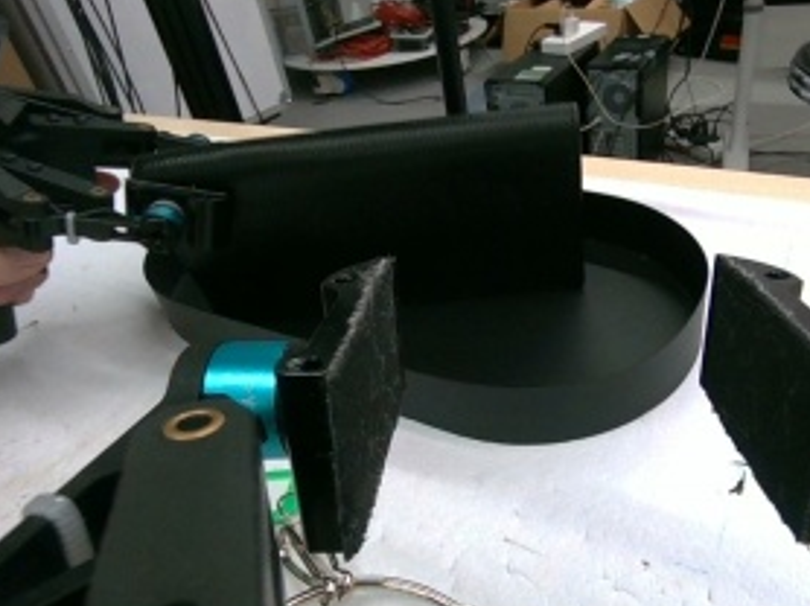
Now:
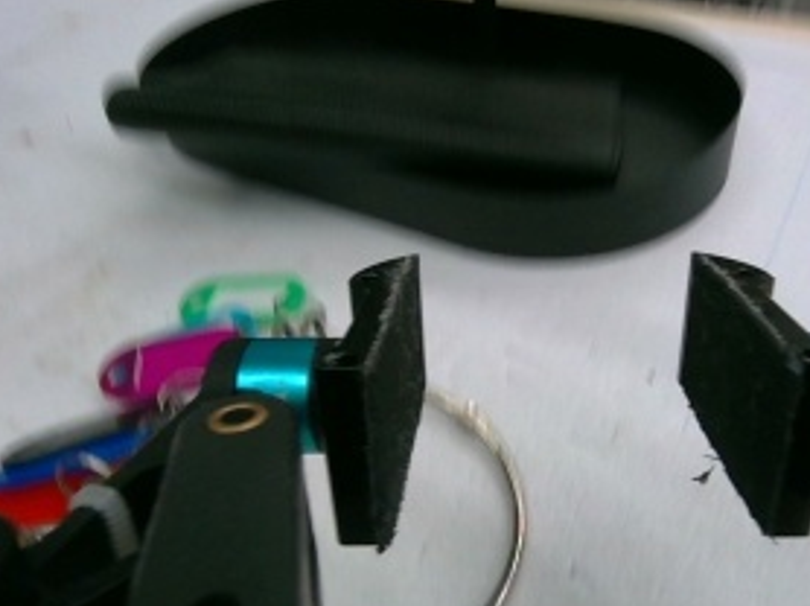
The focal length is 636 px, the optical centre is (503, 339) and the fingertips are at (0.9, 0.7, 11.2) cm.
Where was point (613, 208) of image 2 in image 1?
[589, 392]
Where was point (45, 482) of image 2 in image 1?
out of view
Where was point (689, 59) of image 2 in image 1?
[659, 229]
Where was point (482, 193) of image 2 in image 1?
[466, 387]
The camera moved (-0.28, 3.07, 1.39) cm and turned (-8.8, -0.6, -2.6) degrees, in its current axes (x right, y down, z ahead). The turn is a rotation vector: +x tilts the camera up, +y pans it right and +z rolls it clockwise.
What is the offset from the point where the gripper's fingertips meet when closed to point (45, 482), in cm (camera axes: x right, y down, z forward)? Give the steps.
Match in image 1: out of view, so can't triangulate
Depth by eye ≈ 16.9 cm
Right of the camera = (x − centre x) × depth ÷ focal length = (45 − 503) × 16.9 ÷ 636 = -12.2 cm
Down from the camera = (y − centre y) × depth ÷ focal length = (482 − 339) × 16.9 ÷ 636 = 3.8 cm
From the fingertips = (right, down, depth) − fingertips = (-12.2, 3.8, 16.9) − (0.9, 0.7, 11.2) = (-13.1, 3.1, 5.7) cm
Would the fingertips close on that exact spot? no
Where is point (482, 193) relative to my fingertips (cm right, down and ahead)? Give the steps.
Match in image 1: (466, 387)
Lens distortion: small
Corrected for the turn = (466, 387) rotated by (8.8, 0.6, 2.6) degrees = (473, 288)
Shift in y = 288 − 193 = 95 px
Pixels from centre = 288 − 339 = -51 px
Depth = (focal length × move down − pixels from centre × move ahead) ÷ shift = (636 × 3.07 − (-51) × 1.39) ÷ 95 = (1952.52 − (-70.89)) ÷ 95 = 2023.41 ÷ 95 = 21.3 cm
Right of the camera = (x − centre x) × depth ÷ focal length = (482 − 503) × 21.3 ÷ 636 = -0.7 cm
Down from the camera = (y − centre y) × depth ÷ focal length = (193 − 339) × 21.3 ÷ 636 = -4.9 cm
From the fingertips = (right, down, depth) − fingertips = (-0.7, -4.9, 21.3) − (0.9, 0.7, 11.2) = (-1.6, -5.6, 10.1) cm
Would the fingertips close on that exact spot? no
